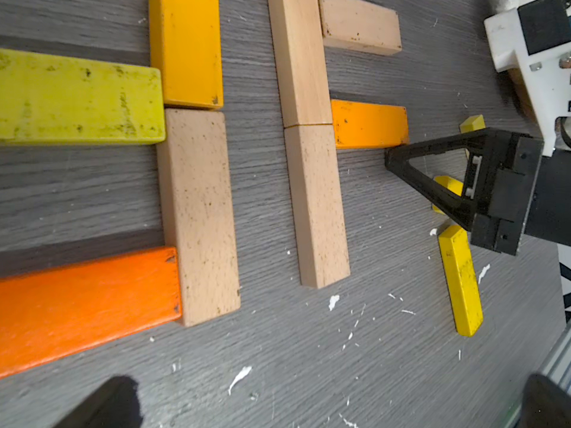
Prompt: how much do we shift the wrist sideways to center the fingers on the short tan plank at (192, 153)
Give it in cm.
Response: About 5.7 cm left.

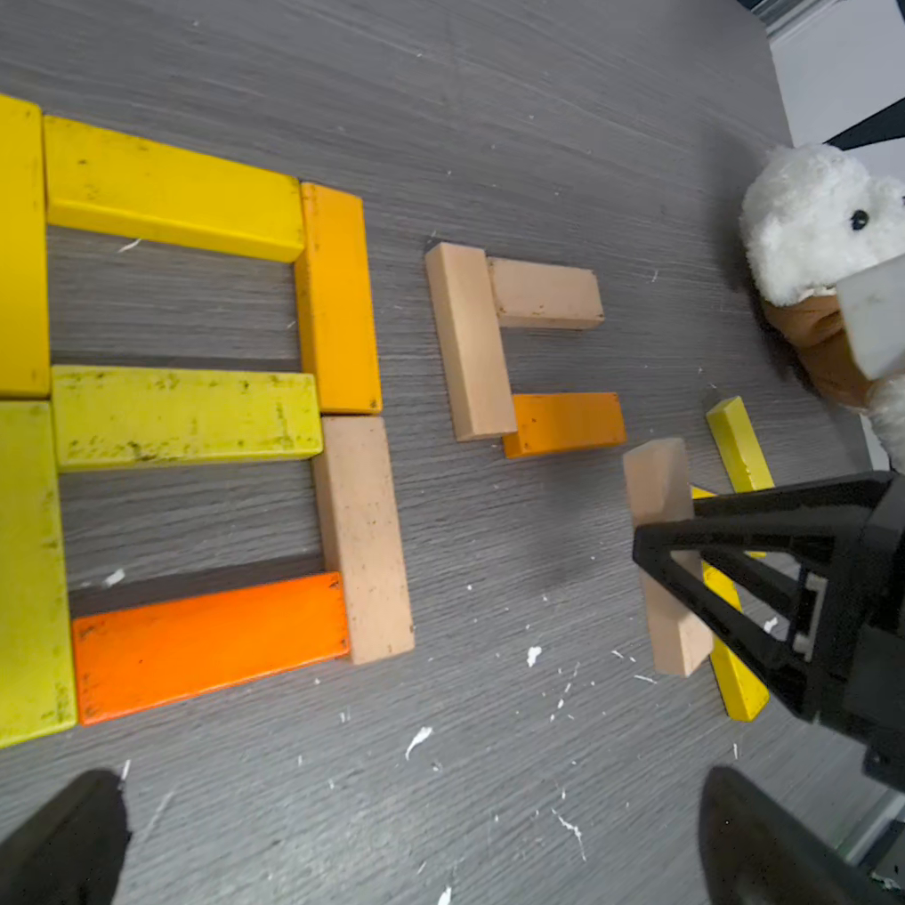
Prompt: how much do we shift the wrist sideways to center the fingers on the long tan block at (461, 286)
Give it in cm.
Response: About 3.2 cm right.

